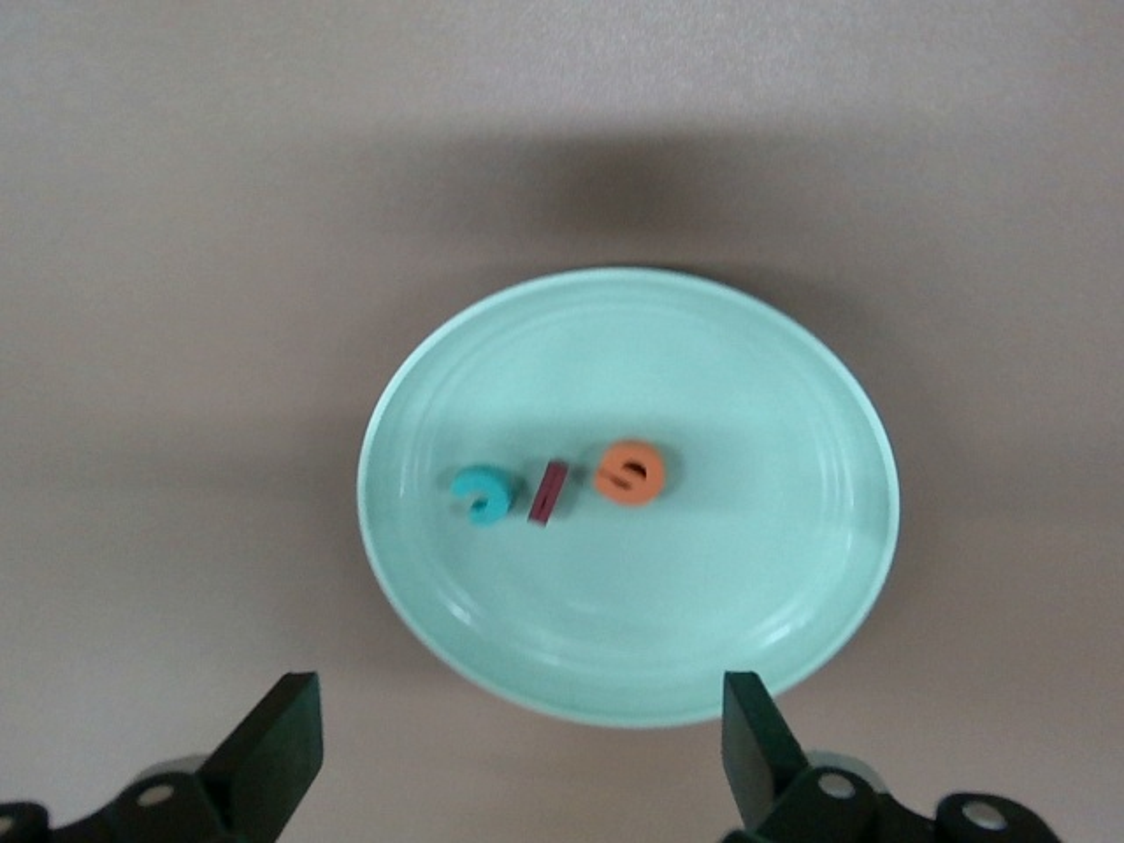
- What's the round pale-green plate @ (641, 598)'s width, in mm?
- About 191 mm, judging by the image.
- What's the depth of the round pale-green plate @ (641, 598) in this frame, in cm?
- 28.3 cm, roughly.
